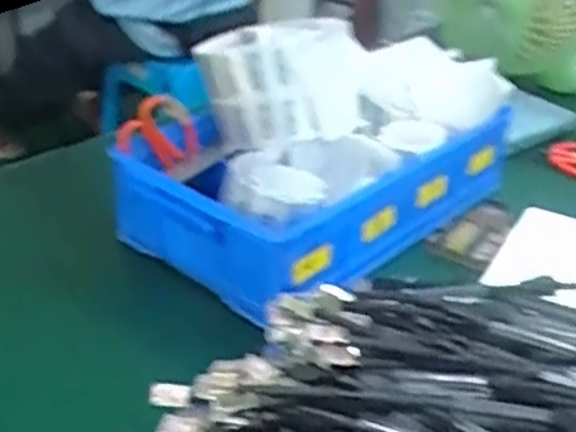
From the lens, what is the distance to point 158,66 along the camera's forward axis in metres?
2.261

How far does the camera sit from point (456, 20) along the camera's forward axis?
1.097 meters

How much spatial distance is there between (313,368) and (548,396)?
13.3 centimetres

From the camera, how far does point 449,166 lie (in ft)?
2.370

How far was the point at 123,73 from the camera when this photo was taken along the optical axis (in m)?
2.462

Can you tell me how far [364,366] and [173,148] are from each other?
0.378 metres

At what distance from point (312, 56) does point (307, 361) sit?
1.033 feet

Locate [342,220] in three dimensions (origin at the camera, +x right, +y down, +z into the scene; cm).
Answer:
(4.4, 0.4, 61.7)

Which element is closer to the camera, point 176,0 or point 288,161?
point 288,161

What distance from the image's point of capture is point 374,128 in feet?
2.387

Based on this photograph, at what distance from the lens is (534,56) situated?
40.29 inches

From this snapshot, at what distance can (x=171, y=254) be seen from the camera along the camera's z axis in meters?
0.660

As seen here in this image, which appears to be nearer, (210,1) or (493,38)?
(493,38)

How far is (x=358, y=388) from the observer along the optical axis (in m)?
0.422

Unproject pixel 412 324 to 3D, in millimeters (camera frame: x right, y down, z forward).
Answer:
(78, 68, 487)

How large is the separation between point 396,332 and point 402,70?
14.13 inches

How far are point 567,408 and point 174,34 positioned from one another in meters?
1.742

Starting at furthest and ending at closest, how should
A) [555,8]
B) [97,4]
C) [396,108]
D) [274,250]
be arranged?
1. [97,4]
2. [555,8]
3. [396,108]
4. [274,250]

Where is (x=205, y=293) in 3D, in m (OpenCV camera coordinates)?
(-0.088, 0.083, 0.832)

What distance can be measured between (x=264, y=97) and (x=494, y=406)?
35.2 cm

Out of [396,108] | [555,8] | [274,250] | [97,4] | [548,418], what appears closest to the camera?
[548,418]

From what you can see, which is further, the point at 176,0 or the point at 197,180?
the point at 176,0

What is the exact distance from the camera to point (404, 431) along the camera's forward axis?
42.6 cm
